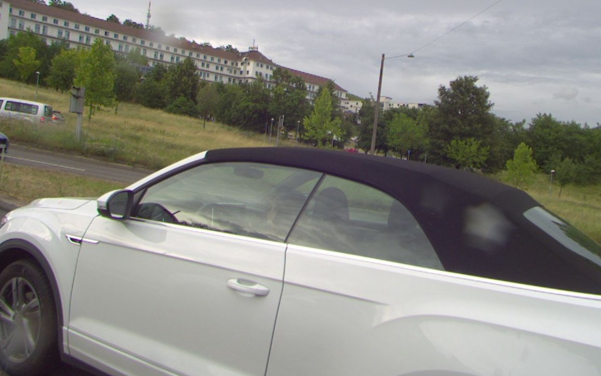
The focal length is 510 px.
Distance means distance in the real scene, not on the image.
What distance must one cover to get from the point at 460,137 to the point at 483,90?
9.33 meters

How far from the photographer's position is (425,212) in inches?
80.2

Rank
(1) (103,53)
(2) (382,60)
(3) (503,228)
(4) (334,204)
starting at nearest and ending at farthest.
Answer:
(3) (503,228) → (4) (334,204) → (2) (382,60) → (1) (103,53)

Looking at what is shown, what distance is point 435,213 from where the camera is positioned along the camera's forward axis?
6.69 ft

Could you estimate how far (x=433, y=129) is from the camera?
76197mm

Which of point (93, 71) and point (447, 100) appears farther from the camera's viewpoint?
point (447, 100)

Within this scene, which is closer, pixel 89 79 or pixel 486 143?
pixel 89 79

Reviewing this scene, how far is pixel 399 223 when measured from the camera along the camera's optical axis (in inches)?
122

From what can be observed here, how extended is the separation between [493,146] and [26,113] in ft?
211

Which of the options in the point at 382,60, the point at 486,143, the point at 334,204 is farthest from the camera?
the point at 486,143

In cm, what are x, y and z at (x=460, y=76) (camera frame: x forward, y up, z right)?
(7664, 1634, 2461)

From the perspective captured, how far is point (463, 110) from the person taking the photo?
2929 inches

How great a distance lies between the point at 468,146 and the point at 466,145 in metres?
7.75

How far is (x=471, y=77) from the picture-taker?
7602 cm

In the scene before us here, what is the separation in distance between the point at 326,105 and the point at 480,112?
36.2m

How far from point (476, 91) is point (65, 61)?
62.2 meters

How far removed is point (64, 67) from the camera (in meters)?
77.5

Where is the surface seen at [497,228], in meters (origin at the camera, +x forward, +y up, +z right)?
(1.96, -0.15, 0.76)

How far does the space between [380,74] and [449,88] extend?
39063 millimetres

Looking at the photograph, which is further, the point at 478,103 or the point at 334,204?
the point at 478,103

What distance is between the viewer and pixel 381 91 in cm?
4375

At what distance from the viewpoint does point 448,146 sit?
2754 inches

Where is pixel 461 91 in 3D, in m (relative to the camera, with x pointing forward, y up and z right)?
(76.83, 14.12, 24.78)
